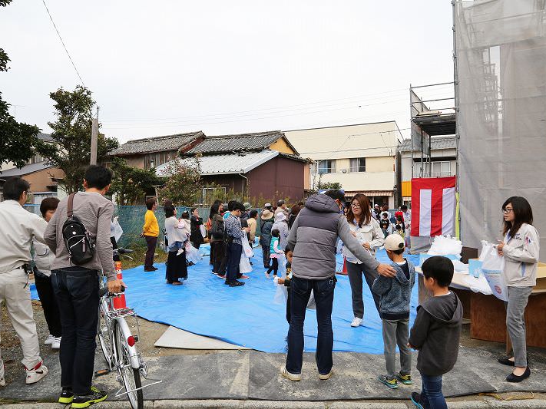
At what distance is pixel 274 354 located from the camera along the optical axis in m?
4.35

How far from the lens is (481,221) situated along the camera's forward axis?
7.46 m

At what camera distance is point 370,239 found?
556cm

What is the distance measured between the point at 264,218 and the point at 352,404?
6.87 m

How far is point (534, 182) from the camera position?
671cm

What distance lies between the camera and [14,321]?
3.59 meters

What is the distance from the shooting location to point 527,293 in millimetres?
3840

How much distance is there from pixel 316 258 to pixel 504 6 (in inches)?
259

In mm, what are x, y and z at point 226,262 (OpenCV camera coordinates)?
(-1027, 1299, 8735)

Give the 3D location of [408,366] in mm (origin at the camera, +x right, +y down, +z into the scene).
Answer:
(1240, 1487, 3614)

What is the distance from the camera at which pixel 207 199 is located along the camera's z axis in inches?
737

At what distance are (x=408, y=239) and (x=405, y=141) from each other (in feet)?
60.3

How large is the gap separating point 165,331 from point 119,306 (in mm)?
1780

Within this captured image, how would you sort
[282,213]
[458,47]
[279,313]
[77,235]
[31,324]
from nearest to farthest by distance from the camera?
[77,235]
[31,324]
[279,313]
[458,47]
[282,213]

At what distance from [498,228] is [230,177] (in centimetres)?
1462

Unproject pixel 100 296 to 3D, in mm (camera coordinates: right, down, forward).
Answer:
(-1621, 868, 3688)

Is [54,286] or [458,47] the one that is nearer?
[54,286]

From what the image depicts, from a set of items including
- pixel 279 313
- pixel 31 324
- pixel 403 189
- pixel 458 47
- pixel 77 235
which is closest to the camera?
pixel 77 235

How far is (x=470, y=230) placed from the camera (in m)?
7.64

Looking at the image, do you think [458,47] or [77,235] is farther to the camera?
[458,47]

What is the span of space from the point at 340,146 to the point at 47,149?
27.7 meters

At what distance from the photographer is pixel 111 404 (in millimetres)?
3262

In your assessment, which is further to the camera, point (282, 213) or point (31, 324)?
point (282, 213)
